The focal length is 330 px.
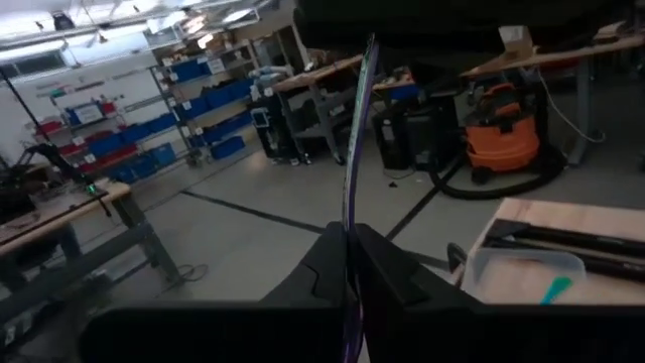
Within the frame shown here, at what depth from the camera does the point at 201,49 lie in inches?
213.59

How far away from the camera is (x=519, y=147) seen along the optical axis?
7.409ft

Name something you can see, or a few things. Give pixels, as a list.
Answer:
- slim rainbow spoon handle [355,141]

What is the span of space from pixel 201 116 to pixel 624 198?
525.5 centimetres

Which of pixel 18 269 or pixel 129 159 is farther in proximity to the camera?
pixel 129 159

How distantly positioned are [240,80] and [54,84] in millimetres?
2573

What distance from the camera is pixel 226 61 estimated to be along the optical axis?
5.457 m

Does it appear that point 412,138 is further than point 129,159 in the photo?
No

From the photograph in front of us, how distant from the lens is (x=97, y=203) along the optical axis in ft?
6.505

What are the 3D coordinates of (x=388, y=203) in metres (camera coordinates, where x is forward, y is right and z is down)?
(2.630, 0.516, 0.151)

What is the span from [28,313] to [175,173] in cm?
354.9

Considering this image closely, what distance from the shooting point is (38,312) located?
2196 millimetres

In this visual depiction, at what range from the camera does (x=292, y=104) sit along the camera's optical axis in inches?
151.06

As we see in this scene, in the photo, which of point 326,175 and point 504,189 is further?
point 326,175

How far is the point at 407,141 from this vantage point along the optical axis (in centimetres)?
293.6

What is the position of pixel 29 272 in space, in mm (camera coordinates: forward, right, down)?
(2116, -1931, 579)

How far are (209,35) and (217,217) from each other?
3.553m

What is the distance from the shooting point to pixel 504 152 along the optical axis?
7.517ft
